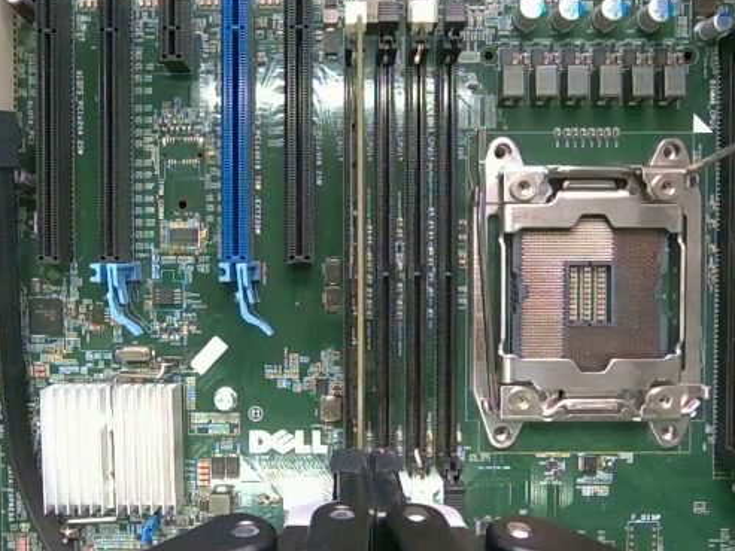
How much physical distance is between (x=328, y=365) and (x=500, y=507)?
0.247 feet

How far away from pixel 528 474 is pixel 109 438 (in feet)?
0.456

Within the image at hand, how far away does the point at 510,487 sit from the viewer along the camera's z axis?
0.658 feet

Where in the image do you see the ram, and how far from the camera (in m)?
(360,239), 0.190 m

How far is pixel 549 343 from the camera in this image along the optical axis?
197mm

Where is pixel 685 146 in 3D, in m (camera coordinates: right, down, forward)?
(0.105, -0.043, 0.201)

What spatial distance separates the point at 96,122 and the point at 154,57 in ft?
0.097

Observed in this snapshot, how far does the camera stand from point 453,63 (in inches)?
7.61

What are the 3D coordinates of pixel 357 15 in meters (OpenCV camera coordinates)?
(-0.003, -0.078, 0.176)

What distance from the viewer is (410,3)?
0.180m

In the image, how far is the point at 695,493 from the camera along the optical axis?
20.4 cm

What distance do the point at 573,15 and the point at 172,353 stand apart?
0.562 ft

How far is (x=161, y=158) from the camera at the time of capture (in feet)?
0.633

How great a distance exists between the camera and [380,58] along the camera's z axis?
0.623 feet

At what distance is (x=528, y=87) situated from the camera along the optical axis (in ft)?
0.649
